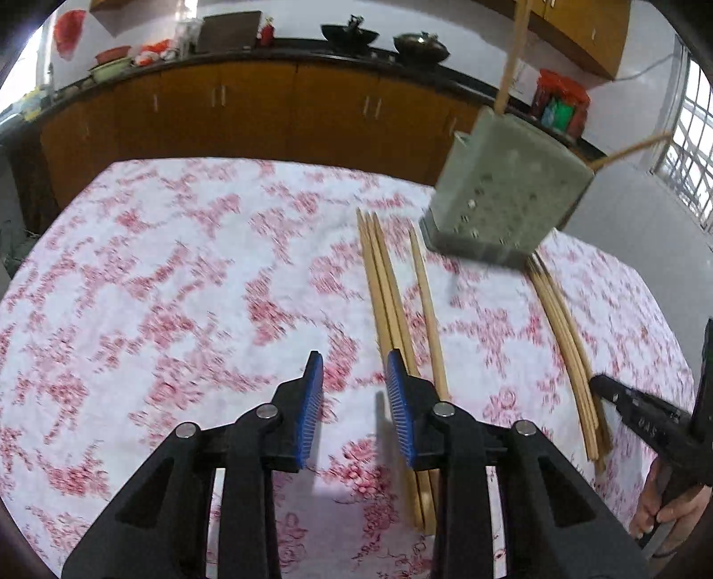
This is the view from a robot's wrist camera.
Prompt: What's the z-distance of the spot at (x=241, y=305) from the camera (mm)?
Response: 176

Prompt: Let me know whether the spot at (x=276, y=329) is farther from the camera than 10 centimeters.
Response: Yep

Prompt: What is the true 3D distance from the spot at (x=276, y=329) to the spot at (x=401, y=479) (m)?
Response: 0.119

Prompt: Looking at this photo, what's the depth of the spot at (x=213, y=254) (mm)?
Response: 200

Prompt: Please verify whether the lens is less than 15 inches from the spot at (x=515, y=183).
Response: Yep

